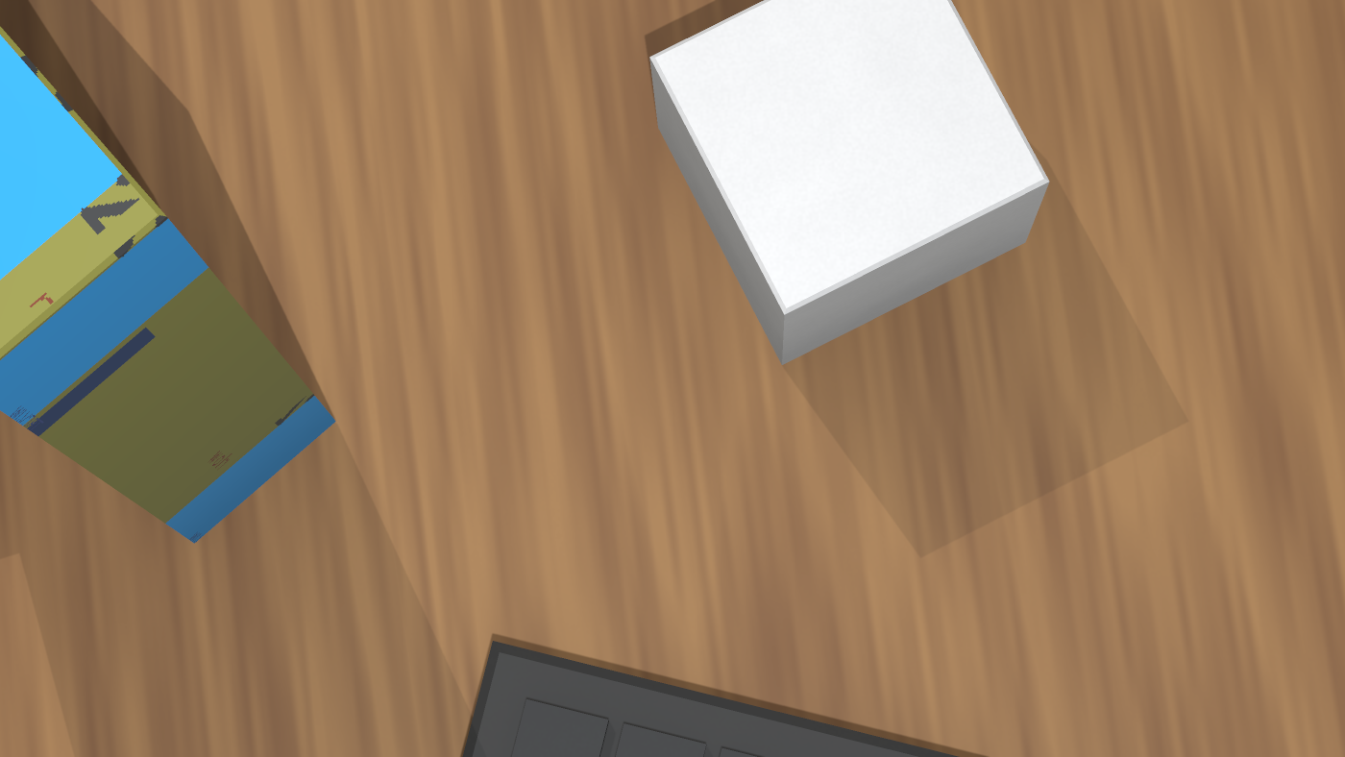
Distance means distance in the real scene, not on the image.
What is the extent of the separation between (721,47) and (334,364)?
4.19 inches

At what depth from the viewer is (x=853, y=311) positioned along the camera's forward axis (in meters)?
0.611

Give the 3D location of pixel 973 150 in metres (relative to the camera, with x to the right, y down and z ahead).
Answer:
(0.055, -0.041, 0.581)

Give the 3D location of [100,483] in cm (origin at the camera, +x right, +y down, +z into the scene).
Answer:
(-11.3, 2.1, 63.0)

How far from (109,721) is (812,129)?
0.180 m

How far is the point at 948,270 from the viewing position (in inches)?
24.37

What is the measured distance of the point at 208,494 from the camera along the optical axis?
602 mm

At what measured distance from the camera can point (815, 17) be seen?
0.586 metres

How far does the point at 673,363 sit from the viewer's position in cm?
63.1

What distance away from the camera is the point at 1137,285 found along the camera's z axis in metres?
0.631

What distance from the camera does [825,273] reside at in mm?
578

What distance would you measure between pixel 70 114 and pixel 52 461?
0.192 m

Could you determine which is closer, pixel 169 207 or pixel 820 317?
pixel 820 317

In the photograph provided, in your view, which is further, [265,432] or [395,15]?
[395,15]

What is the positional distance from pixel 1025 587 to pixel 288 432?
5.73 inches

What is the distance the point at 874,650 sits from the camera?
0.620 metres
